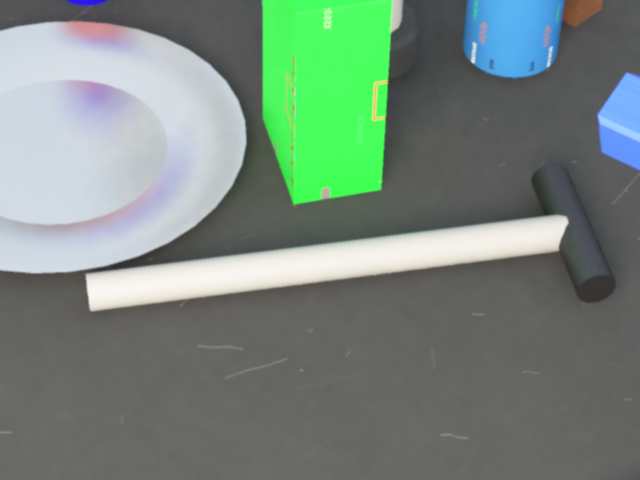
Operator: What distance is pixel (246, 58) from the camera at? Roughly is fine.
Robot: Approx. 1.3 m
Operator: Where along the depth axis is the box @ (326, 93), counting from the camera? Roughly is fine.
Robot: Approx. 1.2 m
Operator: how far is it the box @ (326, 93) to the hammer @ (380, 256)
Roughly is fine.
Robot: Approx. 0.1 m
